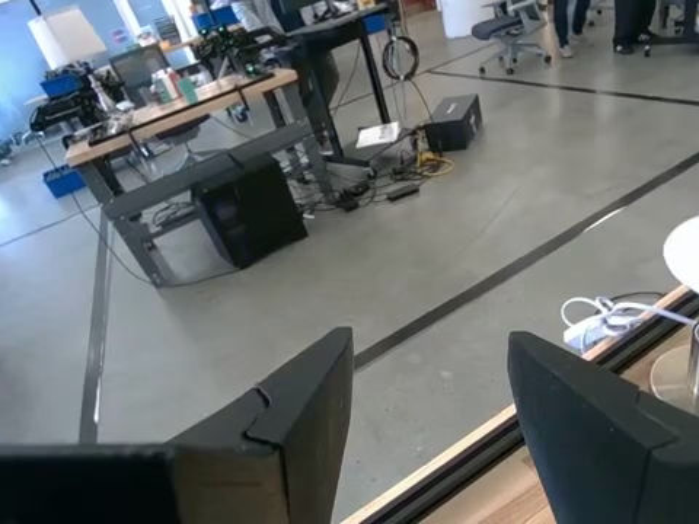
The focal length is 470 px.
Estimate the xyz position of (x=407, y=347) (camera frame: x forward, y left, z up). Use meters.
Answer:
(1.803, -0.224, -0.328)

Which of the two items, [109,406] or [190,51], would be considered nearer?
[109,406]

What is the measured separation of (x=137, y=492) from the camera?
0.037 meters

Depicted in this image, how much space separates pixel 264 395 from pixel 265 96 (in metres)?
3.143

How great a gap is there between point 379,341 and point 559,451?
71.64 inches

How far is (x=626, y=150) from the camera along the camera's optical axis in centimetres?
250.7

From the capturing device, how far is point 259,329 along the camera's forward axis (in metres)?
2.186

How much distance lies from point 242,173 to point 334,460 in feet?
8.200

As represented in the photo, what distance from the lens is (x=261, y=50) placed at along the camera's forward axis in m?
2.791

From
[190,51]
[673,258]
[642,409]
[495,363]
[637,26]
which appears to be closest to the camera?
[642,409]

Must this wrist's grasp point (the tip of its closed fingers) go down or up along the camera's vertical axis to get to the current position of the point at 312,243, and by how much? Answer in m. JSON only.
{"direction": "up", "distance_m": 0.122}

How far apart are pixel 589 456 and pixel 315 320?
2.063 metres

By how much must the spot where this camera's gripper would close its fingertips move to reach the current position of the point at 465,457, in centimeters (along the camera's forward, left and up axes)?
(30.1, -8.4, -15.4)

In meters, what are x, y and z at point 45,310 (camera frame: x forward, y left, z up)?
(3.018, 1.847, -0.299)

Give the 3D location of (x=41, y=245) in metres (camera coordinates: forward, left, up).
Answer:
(4.054, 2.512, 0.136)

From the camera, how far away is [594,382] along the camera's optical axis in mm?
74

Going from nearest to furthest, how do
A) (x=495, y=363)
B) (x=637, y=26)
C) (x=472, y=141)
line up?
(x=495, y=363) < (x=472, y=141) < (x=637, y=26)

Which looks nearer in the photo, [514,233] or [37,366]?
[514,233]

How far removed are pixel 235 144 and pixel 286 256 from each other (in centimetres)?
82.7

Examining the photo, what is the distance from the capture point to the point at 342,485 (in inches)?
55.31

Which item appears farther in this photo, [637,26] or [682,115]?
[637,26]

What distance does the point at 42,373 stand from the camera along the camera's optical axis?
242.9 centimetres

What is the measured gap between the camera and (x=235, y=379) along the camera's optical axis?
195.8 cm

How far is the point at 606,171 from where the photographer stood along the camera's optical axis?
7.873 ft

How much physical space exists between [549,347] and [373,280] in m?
2.140

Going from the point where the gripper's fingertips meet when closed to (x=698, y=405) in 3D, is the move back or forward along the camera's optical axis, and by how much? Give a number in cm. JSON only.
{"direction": "forward", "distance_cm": 26.5}

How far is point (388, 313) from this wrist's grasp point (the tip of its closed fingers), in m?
1.912
